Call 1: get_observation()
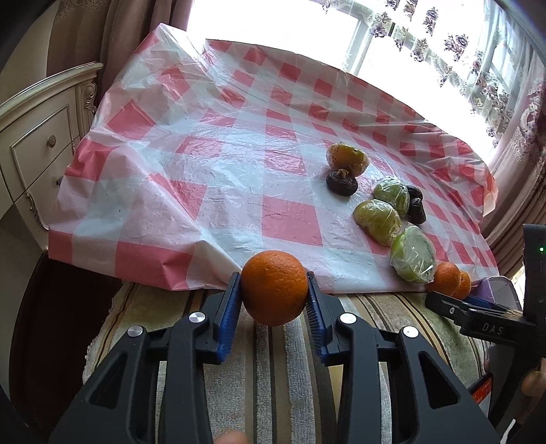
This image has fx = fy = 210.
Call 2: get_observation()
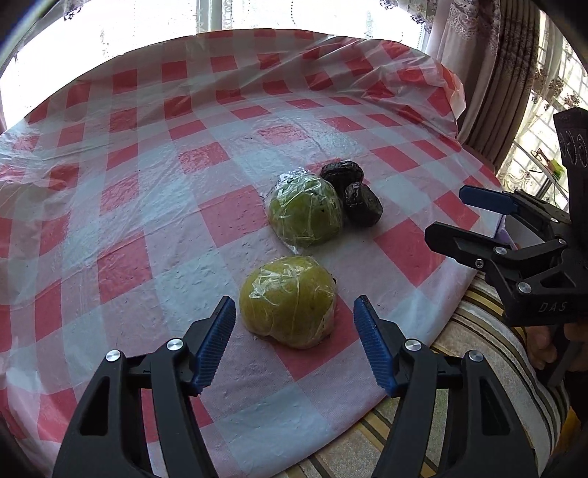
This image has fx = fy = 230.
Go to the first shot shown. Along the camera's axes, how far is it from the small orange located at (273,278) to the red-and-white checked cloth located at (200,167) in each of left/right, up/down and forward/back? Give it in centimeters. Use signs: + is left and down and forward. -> (8, -9, 12)
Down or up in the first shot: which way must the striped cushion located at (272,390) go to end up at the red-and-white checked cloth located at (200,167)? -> up
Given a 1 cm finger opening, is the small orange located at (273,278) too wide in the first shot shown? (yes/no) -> yes
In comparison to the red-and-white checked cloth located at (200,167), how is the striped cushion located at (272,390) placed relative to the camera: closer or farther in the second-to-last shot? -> closer
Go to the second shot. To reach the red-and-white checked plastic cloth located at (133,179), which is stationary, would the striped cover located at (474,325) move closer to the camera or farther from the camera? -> farther
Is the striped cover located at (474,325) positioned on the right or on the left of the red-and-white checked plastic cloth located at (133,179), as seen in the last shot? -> right
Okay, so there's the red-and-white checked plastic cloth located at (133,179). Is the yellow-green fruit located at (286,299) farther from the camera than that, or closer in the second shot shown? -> closer
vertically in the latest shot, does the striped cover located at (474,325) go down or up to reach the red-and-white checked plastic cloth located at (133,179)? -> up
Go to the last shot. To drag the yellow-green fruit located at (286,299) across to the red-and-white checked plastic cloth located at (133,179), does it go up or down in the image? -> up
